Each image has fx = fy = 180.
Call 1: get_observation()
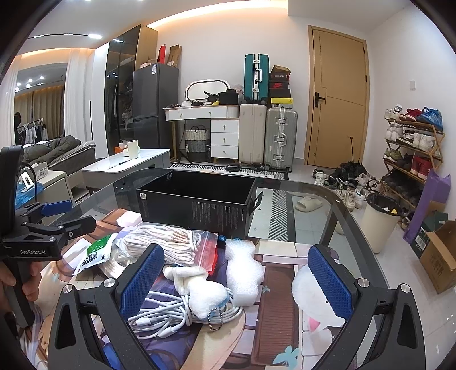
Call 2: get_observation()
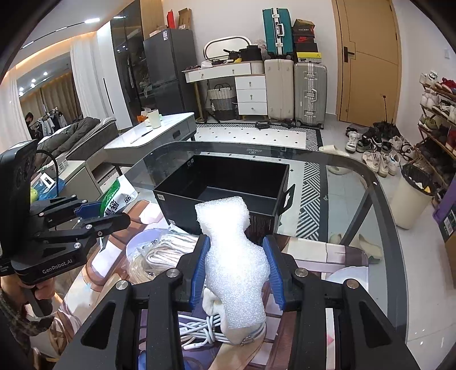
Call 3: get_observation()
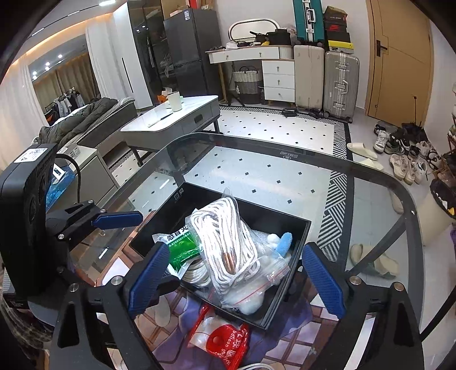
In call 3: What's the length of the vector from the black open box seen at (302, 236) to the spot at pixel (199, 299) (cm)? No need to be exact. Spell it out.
fifteen centimetres
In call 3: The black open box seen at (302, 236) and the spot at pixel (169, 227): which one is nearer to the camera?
the black open box seen at (302, 236)
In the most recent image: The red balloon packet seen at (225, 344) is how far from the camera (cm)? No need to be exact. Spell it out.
fourteen centimetres
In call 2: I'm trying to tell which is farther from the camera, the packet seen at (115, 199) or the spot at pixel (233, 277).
the packet seen at (115, 199)
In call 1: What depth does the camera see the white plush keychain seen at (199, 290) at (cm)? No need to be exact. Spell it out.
fourteen centimetres
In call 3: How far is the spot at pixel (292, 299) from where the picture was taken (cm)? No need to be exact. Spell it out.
eighteen centimetres
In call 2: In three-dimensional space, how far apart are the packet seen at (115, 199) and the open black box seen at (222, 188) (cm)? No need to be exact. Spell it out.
twenty-one centimetres
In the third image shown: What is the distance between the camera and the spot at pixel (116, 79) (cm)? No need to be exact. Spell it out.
two hundred twenty centimetres
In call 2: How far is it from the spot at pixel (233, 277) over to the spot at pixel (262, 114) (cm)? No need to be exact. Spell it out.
two hundred two centimetres
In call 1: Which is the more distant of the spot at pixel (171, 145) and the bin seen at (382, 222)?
the spot at pixel (171, 145)
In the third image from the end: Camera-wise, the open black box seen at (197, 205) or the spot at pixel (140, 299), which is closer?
the spot at pixel (140, 299)
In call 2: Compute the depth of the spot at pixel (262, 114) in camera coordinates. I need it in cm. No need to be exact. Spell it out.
one hundred eighty-three centimetres
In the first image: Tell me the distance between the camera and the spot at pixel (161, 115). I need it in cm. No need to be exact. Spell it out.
two hundred centimetres
